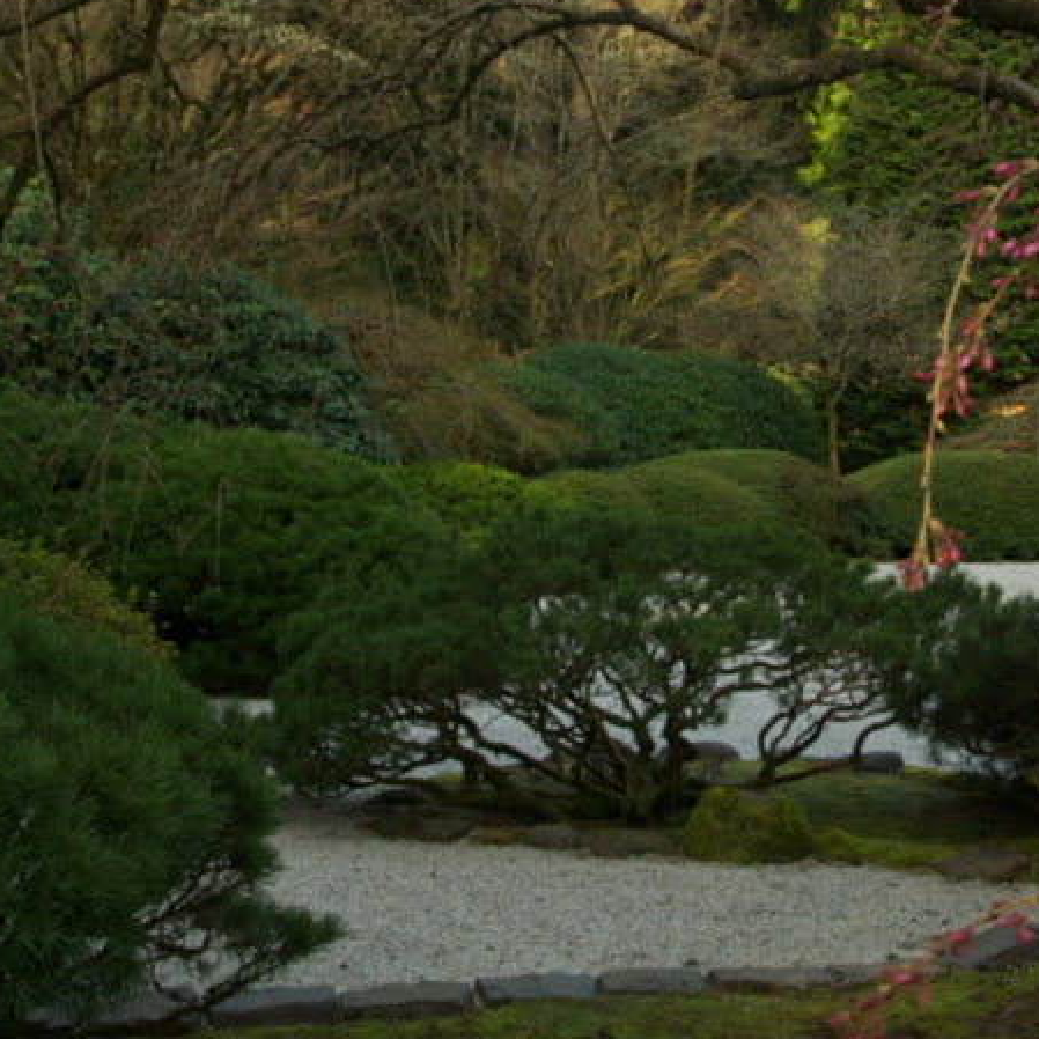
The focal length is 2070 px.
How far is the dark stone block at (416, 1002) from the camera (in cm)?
408.6
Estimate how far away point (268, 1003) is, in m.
4.051
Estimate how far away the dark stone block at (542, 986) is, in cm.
418.8
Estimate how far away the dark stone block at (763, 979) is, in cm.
430.1
